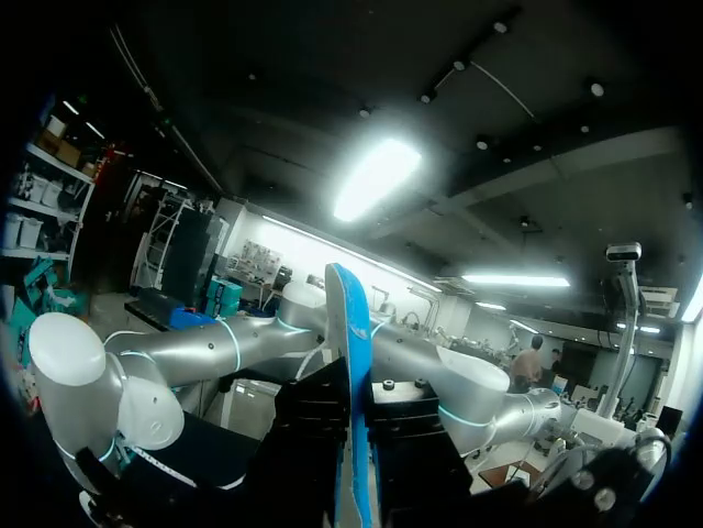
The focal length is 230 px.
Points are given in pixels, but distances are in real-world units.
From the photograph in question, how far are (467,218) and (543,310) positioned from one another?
3744mm

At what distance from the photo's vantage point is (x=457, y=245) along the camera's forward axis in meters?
3.562

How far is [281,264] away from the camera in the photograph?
3.988 metres

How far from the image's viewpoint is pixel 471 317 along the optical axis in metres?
4.677

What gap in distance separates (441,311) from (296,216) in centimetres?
343.1

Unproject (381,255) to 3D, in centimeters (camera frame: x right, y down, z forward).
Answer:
(41.9, -28.1, 430.5)

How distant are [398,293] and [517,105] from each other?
12.692 feet

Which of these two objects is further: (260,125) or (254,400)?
(260,125)

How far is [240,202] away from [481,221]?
159.71 inches

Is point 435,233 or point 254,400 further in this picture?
point 435,233

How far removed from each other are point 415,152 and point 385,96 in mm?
558

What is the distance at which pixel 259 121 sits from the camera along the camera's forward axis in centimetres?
202.1

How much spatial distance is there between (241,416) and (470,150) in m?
2.826

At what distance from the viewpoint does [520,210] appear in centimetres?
209.8

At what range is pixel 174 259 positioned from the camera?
1.388 meters

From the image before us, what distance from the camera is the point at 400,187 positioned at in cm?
256.8

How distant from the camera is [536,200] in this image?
181.8cm

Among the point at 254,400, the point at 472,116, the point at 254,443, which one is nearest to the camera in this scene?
the point at 254,443

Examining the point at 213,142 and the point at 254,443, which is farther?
the point at 213,142

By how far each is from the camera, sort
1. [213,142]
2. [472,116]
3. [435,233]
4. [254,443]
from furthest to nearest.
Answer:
[435,233], [213,142], [472,116], [254,443]

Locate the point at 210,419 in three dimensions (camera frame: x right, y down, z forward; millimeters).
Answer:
(-963, 962, 1038)

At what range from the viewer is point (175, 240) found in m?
1.404

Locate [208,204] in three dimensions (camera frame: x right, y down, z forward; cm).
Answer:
(-279.1, -123.5, 350.5)
